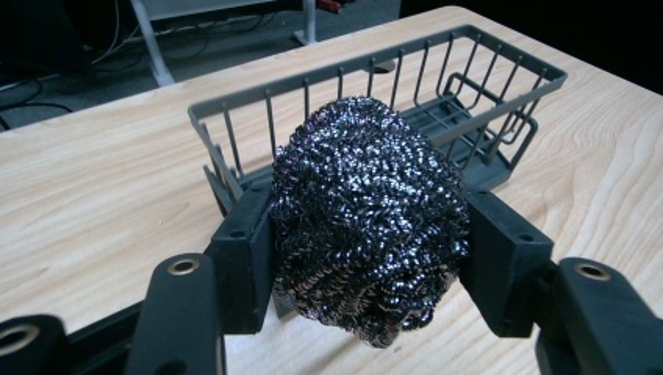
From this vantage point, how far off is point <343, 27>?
216.6 cm

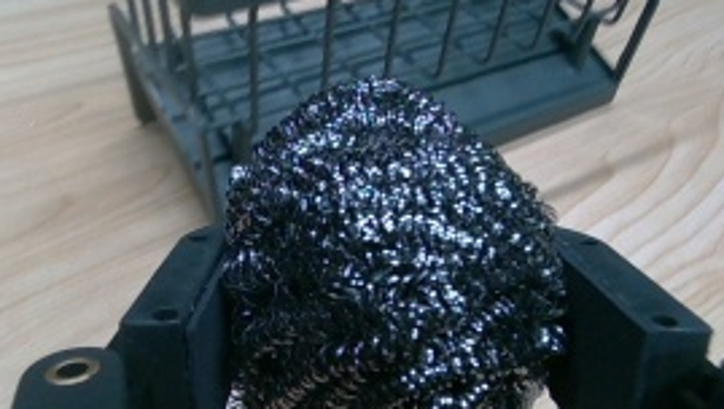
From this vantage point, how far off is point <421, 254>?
6.7 cm

